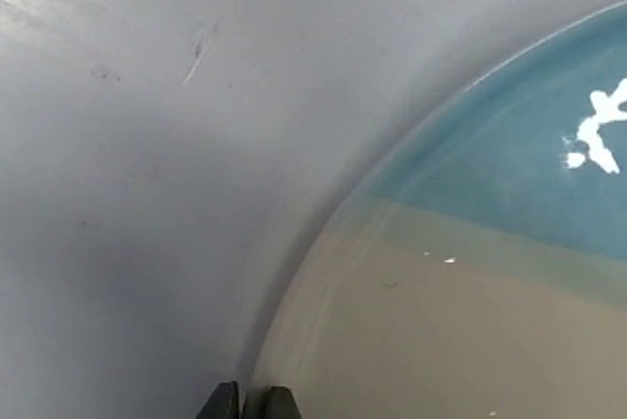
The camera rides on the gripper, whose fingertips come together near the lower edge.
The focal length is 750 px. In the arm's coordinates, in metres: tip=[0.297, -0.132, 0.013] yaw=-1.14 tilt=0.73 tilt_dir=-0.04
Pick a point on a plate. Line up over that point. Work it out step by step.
Plate: pixel (593, 328)
Spot straight below the gripper: (244, 390)
Error right in the image ~ 0.068 m
Error up in the image ~ 0.013 m
Image right, in the arm's axes = (cos(yaw), sin(yaw)) = (cos(-1.14), sin(-1.14)) = (0.418, -0.909)
Image up, in the arm's axes = (-sin(yaw), cos(yaw)) = (0.909, 0.418)
Move = error right * image right + error up * image up = 0.068 * (0.418, -0.909) + 0.013 * (0.909, 0.418) = (0.040, -0.056) m
Goal = tip + move = (0.297, -0.132) + (0.040, -0.056) = (0.337, -0.188) m
Distance to move = sqrt(0.040**2 + (-0.056)**2) = 0.069 m
Lined up before moving (within 0.02 m)? 0.069 >= 0.02, so no
